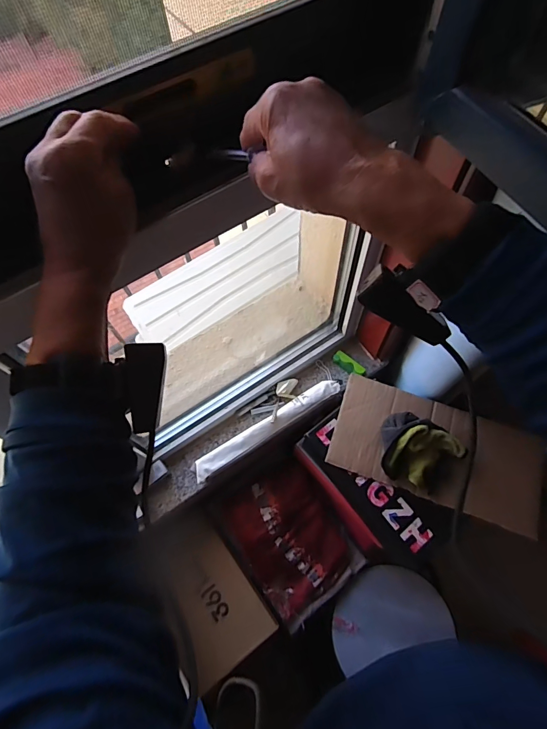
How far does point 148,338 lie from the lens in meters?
1.247

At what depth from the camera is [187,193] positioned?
1.344 ft

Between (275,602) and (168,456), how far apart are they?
0.407 metres

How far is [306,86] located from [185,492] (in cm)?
73.6

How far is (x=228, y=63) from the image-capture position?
350 mm

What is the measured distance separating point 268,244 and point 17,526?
127.8 cm

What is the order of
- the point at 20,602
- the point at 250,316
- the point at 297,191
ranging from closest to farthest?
the point at 20,602, the point at 297,191, the point at 250,316

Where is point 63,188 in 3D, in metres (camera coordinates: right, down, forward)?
(-0.147, -0.123, 0.274)

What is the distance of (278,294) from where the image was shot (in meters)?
1.035

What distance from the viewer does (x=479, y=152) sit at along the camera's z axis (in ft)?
1.077

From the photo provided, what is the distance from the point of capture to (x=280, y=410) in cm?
82.8

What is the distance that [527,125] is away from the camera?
0.957 feet

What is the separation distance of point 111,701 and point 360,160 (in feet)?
1.071

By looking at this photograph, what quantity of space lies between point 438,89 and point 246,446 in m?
0.650

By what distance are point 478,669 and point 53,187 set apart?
1.495ft

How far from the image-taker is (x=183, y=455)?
32.68 inches

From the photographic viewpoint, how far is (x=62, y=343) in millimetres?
277

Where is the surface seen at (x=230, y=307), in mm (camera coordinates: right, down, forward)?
(-140, -189, 1291)

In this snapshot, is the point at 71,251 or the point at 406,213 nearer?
the point at 406,213

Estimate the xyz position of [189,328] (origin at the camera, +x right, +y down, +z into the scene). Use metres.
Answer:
(-0.271, -0.118, 1.270)

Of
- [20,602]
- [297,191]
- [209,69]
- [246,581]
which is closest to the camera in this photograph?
[20,602]

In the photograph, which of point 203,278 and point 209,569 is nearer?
point 209,569

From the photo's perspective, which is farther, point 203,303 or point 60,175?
point 203,303
